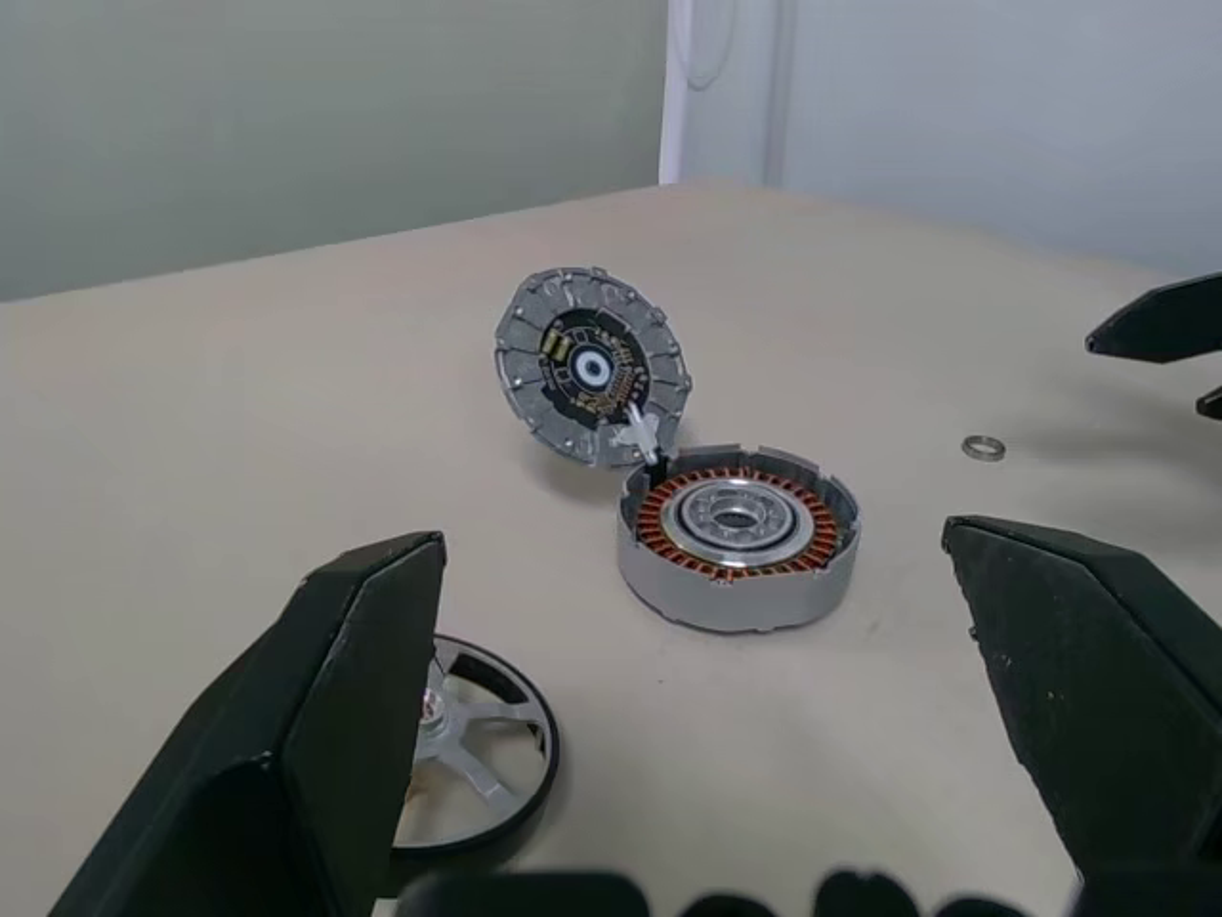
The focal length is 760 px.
Let me know the depth of the lid seen at [596, 381]. [cm]
Answer:
29.5 centimeters
The lid seen at [596, 381] less wide than 5.9 centimeters? Yes or no?
Answer:
no
